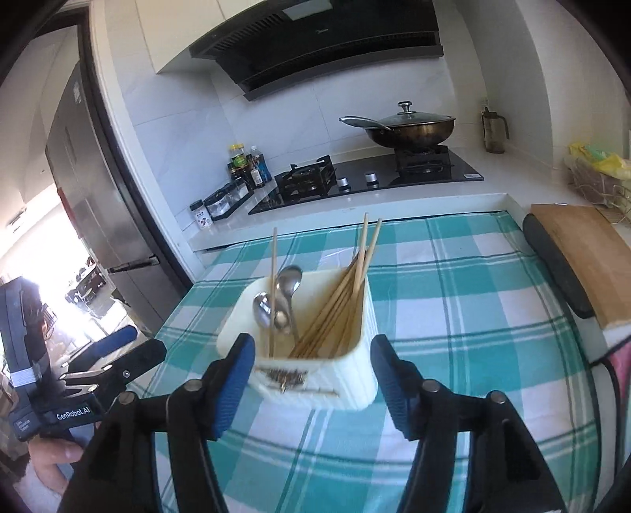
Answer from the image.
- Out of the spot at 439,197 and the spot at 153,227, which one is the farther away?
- The spot at 153,227.
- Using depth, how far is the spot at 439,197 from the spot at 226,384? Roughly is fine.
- Approximately 58 centimeters.
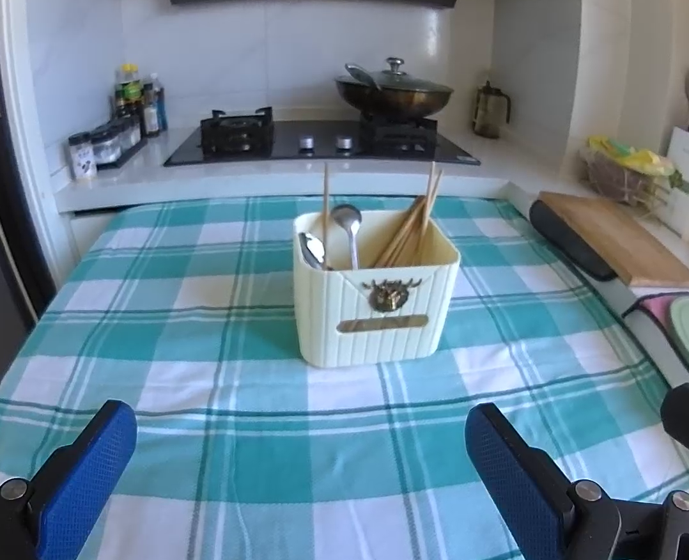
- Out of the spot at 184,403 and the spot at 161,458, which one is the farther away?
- The spot at 184,403.
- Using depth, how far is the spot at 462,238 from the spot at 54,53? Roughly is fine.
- Approximately 97 centimeters.
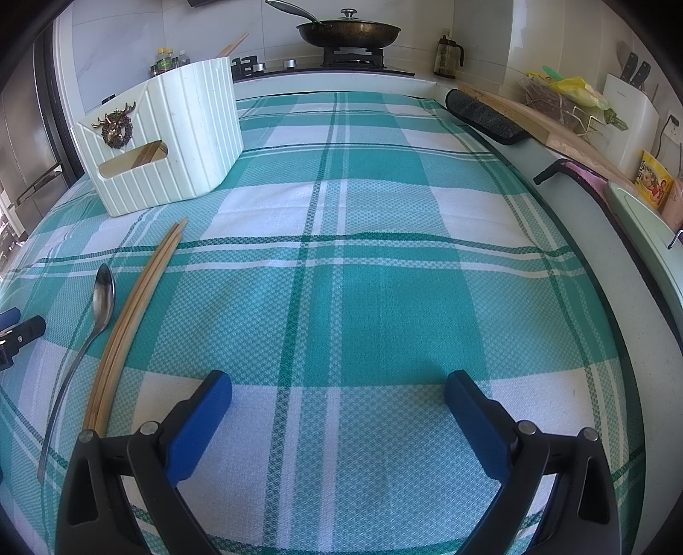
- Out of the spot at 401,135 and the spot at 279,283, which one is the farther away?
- The spot at 401,135.
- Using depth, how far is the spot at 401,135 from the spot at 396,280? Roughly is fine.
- Approximately 25 centimeters.
